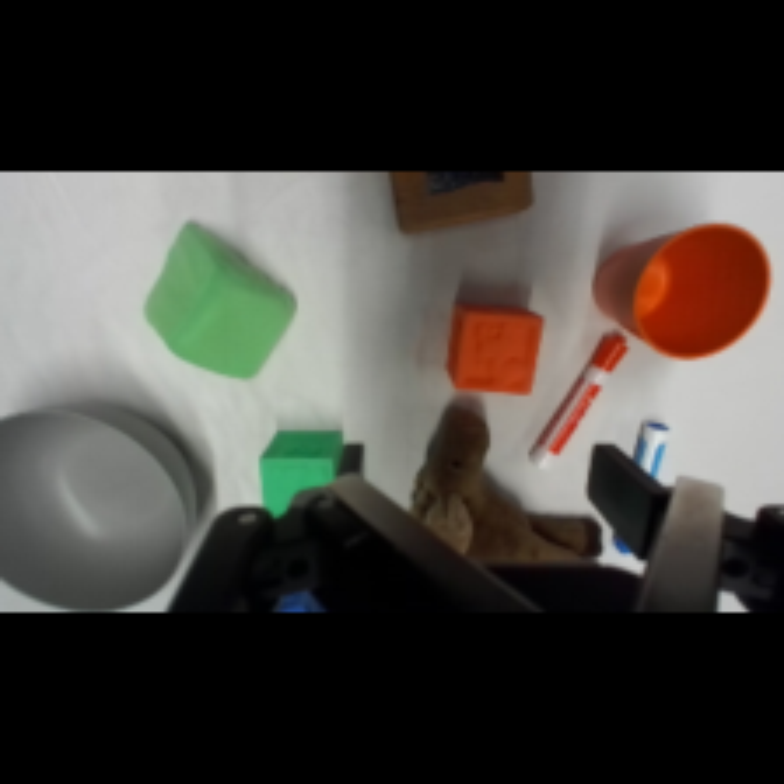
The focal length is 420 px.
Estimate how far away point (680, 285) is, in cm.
31.5
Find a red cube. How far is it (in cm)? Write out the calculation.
Pixel: (498, 344)
Edge pixels: (491, 389), (497, 309)
Span in the image = sqrt((497 - 491)**2 + (389 - 309)**2) = 80 px
Physical span ~ 5.6 cm
Depth = focal length * physical span / span in the image = 420 * 5.6 / 80 = 29.4 cm
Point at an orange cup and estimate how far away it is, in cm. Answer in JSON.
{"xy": [687, 288], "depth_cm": 30.9}
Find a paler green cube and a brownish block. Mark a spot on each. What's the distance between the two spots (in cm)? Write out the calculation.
Paler green cube: at (218, 302), depth ~ 28.9 cm
Brownish block: at (460, 197), depth ~ 27.6 cm
Offset in the image plane ~ 17.5 cm
Depth offset = 28.9 - 27.6 = 1.3 cm
Distance = sqrt(offset in the image plane**2 + depth offset**2) = sqrt(17.5**2 + 1.3**2) = 17.5 cm
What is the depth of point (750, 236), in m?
0.243
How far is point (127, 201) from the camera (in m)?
0.316
